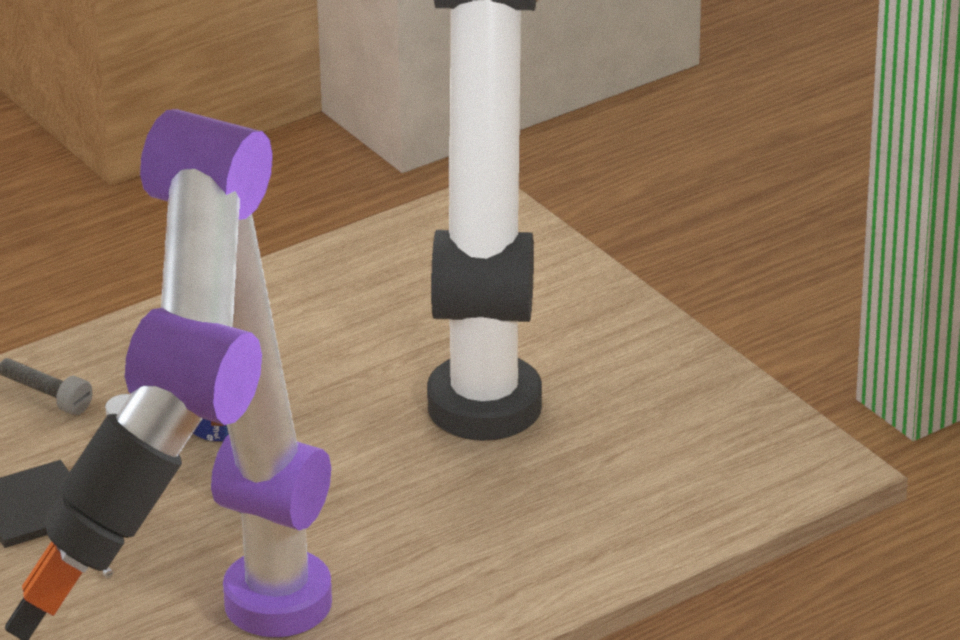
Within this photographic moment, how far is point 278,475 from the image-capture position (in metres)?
3.254

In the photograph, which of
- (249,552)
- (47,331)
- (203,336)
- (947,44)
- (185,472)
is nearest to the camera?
(203,336)

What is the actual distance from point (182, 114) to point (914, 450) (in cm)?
188.3

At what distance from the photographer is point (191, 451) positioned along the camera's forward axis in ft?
11.783

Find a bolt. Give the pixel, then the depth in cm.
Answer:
[64,391], 362.5 cm

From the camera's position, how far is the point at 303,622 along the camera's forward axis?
3.338 meters

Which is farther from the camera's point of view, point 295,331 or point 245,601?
point 295,331

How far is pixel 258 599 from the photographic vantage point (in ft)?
10.943

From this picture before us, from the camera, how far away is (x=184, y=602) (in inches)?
133.43

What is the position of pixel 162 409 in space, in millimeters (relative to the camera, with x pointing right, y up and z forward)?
(-257, -73, 2883)

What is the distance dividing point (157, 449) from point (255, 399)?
303 millimetres

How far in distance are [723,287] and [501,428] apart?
1460 millimetres

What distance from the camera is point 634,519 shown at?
3.489 metres

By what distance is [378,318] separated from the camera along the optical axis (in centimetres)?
378.7

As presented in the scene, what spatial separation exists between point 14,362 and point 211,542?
34.9 cm

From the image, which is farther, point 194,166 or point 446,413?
point 446,413

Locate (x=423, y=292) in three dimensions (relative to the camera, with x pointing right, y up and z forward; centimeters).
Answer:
(-6.1, 3.0, 382.7)

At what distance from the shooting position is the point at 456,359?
3.587 metres
